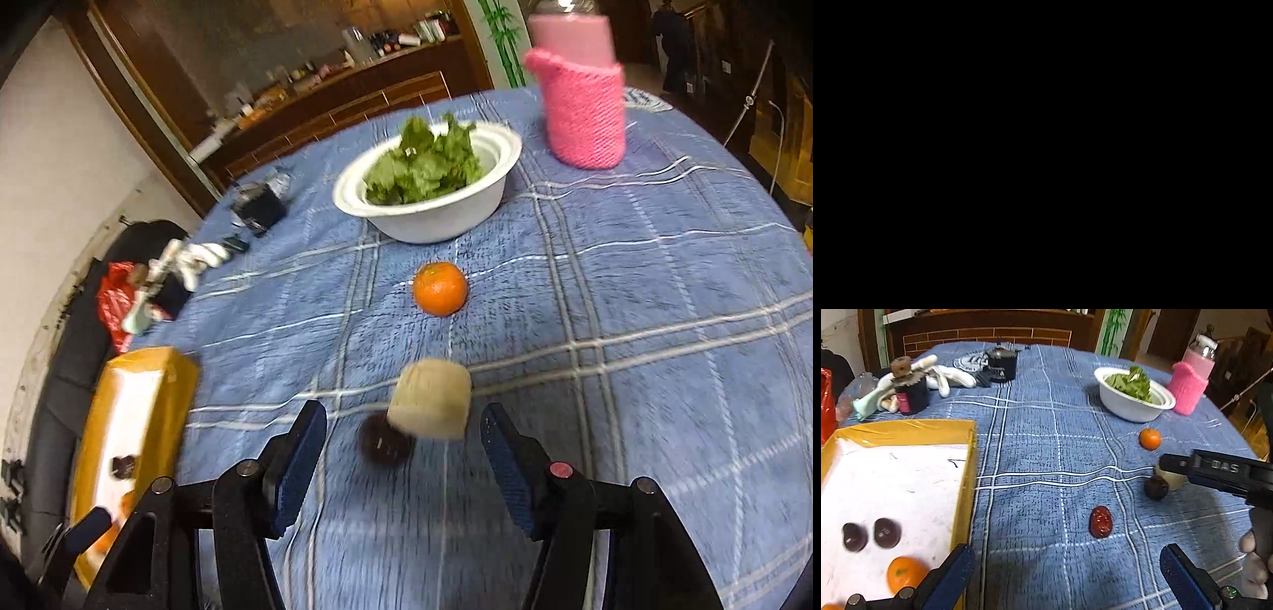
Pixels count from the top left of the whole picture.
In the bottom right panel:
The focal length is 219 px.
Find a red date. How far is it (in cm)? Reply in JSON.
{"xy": [1101, 522], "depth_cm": 19.3}
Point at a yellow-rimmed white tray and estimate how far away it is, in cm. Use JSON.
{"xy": [905, 433], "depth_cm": 20.4}
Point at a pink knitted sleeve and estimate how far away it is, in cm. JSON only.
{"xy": [1191, 387], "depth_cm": 37.1}
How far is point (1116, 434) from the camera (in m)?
0.315
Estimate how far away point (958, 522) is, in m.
0.145
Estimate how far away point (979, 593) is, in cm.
14.2
